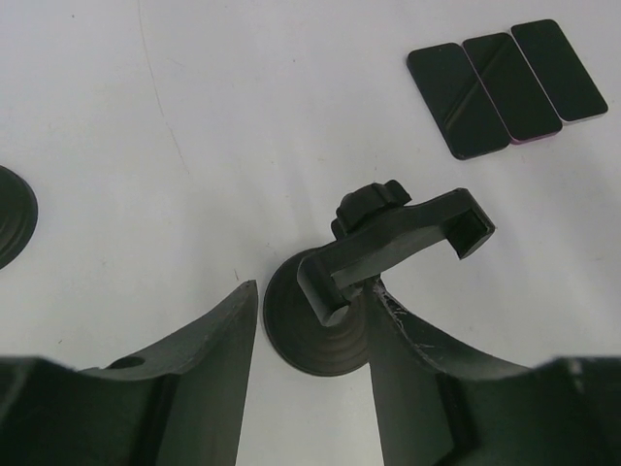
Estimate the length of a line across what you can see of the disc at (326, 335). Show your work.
Actual size: about 10.8 cm
Endpoints: (274, 277), (356, 369)
Size in the image = sqrt((356 - 274)^2 + (369 - 277)^2) = 123 px
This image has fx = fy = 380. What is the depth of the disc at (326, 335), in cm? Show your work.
Depth = focal length * actual size / size in the image = 380 * 10.8 / 123 = 33.4 cm
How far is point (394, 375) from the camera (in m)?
0.089
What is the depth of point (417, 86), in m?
0.437
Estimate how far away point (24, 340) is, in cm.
31.3
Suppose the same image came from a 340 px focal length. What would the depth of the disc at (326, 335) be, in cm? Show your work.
Depth = focal length * actual size / size in the image = 340 * 10.8 / 123 = 29.9 cm
